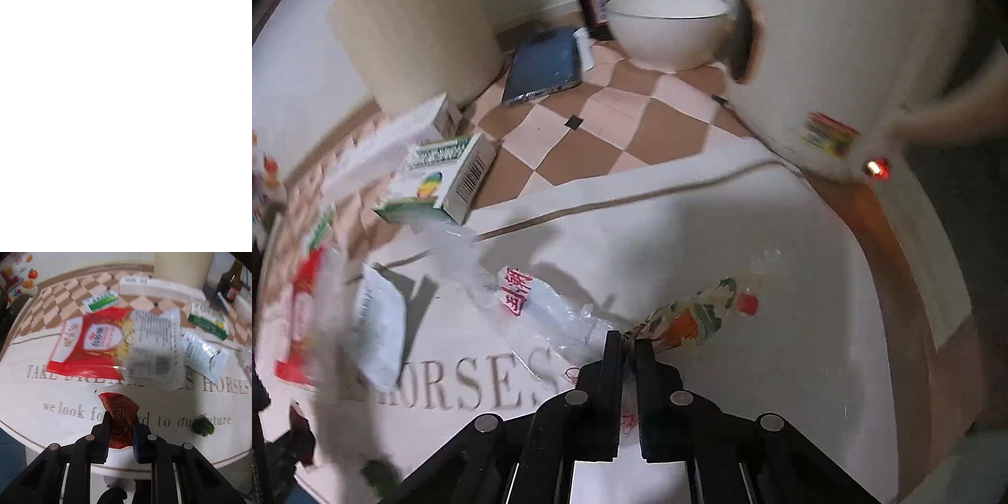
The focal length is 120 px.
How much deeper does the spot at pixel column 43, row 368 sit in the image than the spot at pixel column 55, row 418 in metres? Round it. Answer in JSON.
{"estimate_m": 0.03}

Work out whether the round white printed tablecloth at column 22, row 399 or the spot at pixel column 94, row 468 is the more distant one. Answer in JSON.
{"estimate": "round white printed tablecloth at column 22, row 399"}

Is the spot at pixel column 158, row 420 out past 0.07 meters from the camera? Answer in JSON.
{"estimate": true}

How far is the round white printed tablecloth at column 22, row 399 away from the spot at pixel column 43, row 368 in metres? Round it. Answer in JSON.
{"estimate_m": 0.08}

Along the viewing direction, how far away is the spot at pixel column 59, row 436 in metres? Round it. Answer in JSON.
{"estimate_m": 0.14}

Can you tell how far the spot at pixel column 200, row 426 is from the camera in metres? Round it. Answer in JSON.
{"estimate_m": 0.13}

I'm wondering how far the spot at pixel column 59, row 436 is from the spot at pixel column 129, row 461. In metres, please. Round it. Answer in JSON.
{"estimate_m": 0.11}

